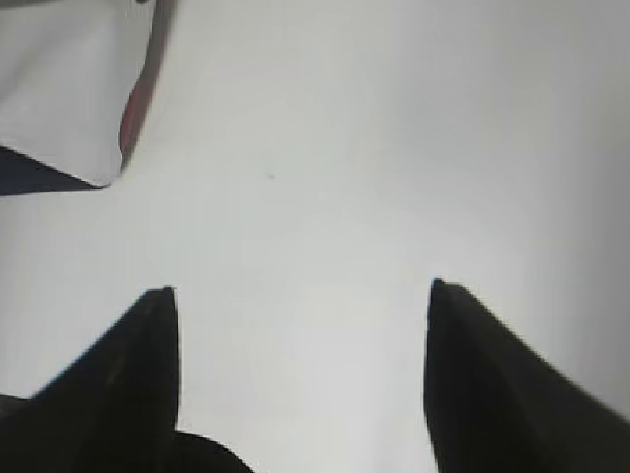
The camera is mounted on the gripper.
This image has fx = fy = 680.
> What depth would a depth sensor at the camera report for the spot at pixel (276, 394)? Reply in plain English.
The depth at the spot at pixel (276, 394) is 367 mm.
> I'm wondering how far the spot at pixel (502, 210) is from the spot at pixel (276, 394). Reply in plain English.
Measured point to point, the spot at pixel (276, 394) and the spot at pixel (502, 210) are 151 mm apart.
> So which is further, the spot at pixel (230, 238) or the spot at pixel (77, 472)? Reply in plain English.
As for the spot at pixel (230, 238) and the spot at pixel (77, 472), the farther away is the spot at pixel (230, 238).
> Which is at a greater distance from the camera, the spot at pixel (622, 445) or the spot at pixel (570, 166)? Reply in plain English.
For the spot at pixel (622, 445) versus the spot at pixel (570, 166), the deeper object is the spot at pixel (570, 166).
